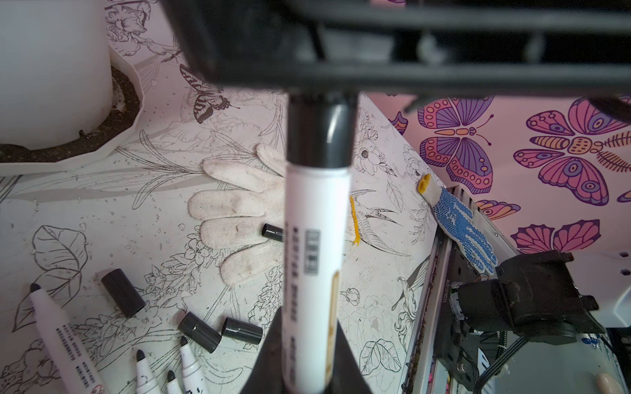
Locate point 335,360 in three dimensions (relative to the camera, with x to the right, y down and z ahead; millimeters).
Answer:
(5, 42, 63)

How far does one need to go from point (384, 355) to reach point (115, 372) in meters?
0.260

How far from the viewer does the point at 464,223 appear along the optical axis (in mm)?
504

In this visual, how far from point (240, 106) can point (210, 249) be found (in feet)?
0.641

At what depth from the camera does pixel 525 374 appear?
0.400 meters

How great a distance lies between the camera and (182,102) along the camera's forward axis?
267 mm

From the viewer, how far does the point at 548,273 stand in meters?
0.278

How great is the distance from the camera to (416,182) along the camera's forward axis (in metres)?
0.491

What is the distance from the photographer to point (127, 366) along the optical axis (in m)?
0.157

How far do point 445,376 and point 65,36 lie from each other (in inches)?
19.15

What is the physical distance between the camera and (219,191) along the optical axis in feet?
0.795

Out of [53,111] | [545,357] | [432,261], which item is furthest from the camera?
[545,357]

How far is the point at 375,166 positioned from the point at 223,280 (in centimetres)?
32.5

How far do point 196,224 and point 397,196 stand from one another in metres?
0.342

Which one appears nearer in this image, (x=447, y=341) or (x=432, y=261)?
(x=447, y=341)

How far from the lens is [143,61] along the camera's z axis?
0.262m

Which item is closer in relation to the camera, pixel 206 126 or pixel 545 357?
pixel 206 126

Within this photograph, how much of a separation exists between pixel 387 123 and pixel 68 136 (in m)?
0.533

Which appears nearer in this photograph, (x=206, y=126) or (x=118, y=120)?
(x=118, y=120)

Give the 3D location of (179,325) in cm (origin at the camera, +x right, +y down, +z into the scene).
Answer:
(-10.8, 9.5, 17.5)

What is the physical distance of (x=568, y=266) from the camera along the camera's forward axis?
0.274 metres

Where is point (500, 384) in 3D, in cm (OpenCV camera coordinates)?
(27.4, 26.1, 35.6)

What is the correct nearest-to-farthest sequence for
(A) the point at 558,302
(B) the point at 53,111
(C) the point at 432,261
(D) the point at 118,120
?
(B) the point at 53,111 < (D) the point at 118,120 < (A) the point at 558,302 < (C) the point at 432,261
